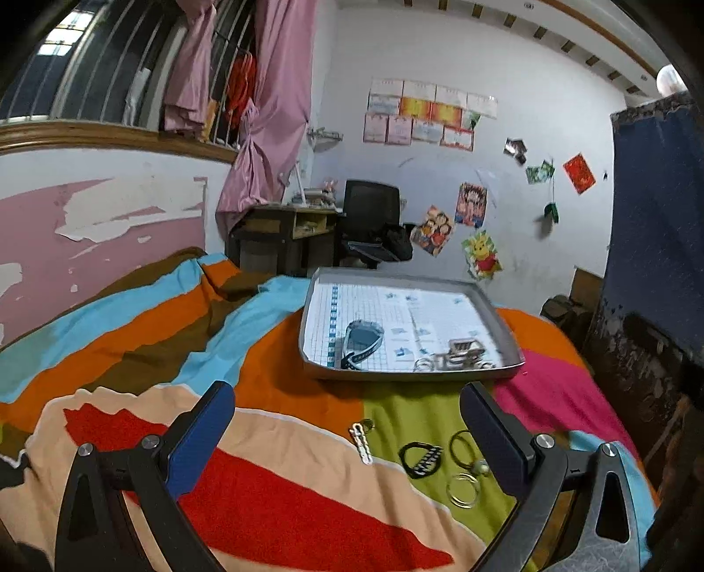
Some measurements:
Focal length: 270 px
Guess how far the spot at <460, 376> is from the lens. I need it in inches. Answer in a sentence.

The camera is 14.1 inches from the spot at <460, 376>.

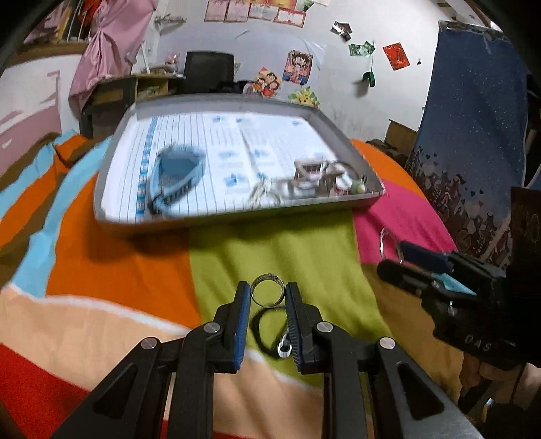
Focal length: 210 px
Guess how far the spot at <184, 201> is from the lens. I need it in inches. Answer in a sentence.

The camera is 8.0 inches from the spot at <184, 201>.

